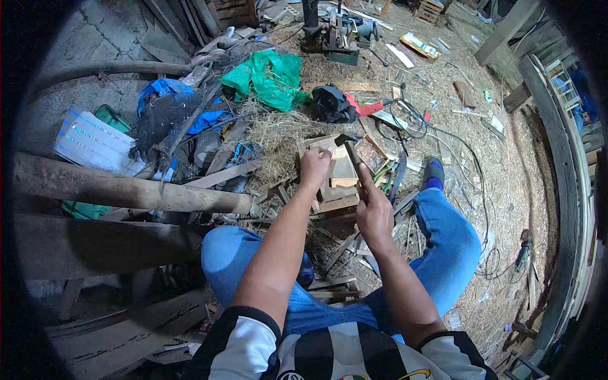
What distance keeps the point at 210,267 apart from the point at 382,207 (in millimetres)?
363

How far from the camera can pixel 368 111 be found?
784 millimetres

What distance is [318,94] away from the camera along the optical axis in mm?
658

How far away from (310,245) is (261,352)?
1.918 ft

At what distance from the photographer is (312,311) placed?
404 millimetres

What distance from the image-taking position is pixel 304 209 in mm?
393

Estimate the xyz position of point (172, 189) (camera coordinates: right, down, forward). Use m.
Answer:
(-0.398, -0.018, 0.457)

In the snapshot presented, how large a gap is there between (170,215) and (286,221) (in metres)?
0.685

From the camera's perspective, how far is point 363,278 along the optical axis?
80.1cm

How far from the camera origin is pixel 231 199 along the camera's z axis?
684 mm

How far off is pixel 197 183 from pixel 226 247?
16.63 inches

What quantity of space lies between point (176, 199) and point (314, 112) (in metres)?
0.604

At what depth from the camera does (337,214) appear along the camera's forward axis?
0.804m

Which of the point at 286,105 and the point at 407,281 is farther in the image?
the point at 286,105

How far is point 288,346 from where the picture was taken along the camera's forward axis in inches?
10.65

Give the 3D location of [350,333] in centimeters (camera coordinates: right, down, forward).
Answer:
(8.3, 28.9, 32.9)

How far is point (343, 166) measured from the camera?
0.620 metres

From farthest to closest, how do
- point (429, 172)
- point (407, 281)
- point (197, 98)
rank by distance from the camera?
1. point (429, 172)
2. point (197, 98)
3. point (407, 281)

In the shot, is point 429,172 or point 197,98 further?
point 429,172

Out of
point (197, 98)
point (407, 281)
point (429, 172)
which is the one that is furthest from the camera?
point (429, 172)

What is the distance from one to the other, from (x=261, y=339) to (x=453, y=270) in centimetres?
41.1

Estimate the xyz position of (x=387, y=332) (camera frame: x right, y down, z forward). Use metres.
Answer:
(0.177, 0.318, 0.344)
